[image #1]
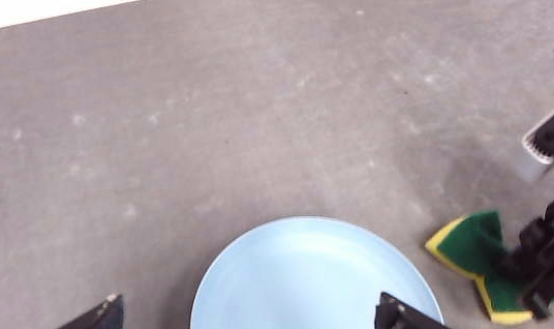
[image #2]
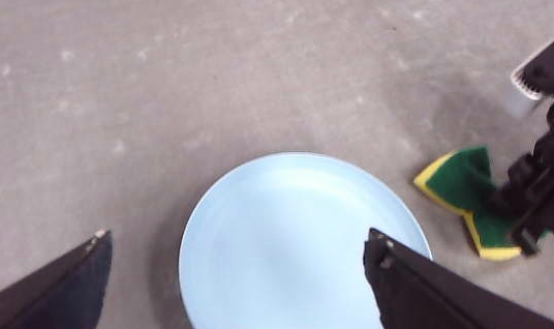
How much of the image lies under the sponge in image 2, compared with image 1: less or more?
more
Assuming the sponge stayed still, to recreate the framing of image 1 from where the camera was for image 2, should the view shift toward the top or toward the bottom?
toward the top
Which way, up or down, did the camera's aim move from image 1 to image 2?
down
